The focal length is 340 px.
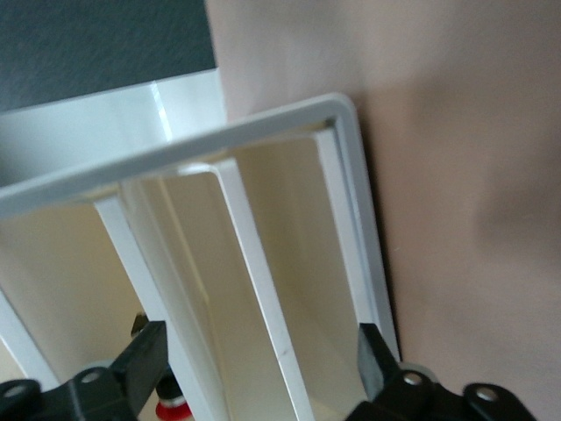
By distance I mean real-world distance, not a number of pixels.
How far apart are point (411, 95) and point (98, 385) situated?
179 mm

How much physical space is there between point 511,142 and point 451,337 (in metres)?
0.12

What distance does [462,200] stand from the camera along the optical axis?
0.16 m

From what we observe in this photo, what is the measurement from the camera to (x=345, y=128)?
0.21 metres

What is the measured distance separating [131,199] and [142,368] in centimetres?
10.9

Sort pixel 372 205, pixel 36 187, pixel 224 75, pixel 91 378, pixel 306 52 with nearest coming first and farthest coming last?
1. pixel 91 378
2. pixel 36 187
3. pixel 372 205
4. pixel 306 52
5. pixel 224 75

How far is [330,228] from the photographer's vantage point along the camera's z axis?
0.825 ft

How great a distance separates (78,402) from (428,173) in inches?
6.82

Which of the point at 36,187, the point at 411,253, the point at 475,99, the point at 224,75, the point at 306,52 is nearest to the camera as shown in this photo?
the point at 475,99

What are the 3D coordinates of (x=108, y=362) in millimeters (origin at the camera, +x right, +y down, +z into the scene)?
(-114, 96, 219)

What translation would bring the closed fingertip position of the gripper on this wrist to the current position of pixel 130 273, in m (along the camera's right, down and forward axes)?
(-0.077, -0.029, 0.029)

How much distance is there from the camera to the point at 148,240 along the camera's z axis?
21.7cm

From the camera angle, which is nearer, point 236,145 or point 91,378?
point 91,378

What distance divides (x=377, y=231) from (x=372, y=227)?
0.02m

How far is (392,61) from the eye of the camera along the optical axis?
177 millimetres

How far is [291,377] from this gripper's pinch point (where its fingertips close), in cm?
8.7

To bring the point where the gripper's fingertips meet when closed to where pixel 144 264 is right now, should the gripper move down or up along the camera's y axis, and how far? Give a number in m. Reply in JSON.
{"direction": "up", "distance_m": 0.033}

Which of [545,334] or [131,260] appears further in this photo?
[131,260]

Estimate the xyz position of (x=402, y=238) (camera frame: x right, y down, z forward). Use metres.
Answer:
(0.077, 0.015, 0.217)

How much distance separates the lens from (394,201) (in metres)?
0.21

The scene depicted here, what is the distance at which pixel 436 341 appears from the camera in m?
0.21

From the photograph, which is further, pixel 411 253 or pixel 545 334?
pixel 411 253

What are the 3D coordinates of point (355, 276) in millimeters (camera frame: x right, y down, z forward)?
(52, 45, 246)

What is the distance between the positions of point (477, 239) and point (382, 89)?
0.10m

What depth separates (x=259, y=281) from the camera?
208mm

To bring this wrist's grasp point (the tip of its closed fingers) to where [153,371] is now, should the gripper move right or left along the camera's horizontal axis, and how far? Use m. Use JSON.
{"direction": "left", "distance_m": 0.042}

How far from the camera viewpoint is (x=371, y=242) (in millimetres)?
234
